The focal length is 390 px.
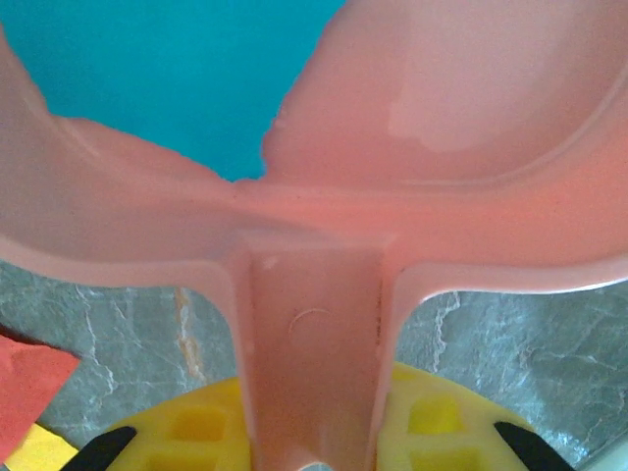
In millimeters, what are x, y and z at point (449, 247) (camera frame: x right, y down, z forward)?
(23, 2, 64)

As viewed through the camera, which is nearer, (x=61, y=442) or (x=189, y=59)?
(x=189, y=59)

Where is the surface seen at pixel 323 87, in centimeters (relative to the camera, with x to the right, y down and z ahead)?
(0.3, -3.0, 7.8)

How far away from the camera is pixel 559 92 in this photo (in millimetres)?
75

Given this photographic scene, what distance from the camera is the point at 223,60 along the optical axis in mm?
76

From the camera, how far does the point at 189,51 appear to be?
0.247 ft

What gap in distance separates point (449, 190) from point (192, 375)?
10.4cm

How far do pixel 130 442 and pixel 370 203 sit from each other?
0.06m

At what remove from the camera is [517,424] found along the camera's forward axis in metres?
0.06

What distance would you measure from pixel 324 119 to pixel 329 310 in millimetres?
41

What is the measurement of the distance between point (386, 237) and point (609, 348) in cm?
12.6

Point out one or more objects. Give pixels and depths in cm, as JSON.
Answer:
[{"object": "pink dustpan", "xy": [442, 118], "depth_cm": 7.9}]

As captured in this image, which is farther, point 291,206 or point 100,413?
point 100,413

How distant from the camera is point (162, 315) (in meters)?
0.12

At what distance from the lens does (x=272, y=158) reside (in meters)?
0.08

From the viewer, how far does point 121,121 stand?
8.1 cm

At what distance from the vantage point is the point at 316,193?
0.08 m

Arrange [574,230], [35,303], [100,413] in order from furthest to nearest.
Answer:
[100,413]
[35,303]
[574,230]
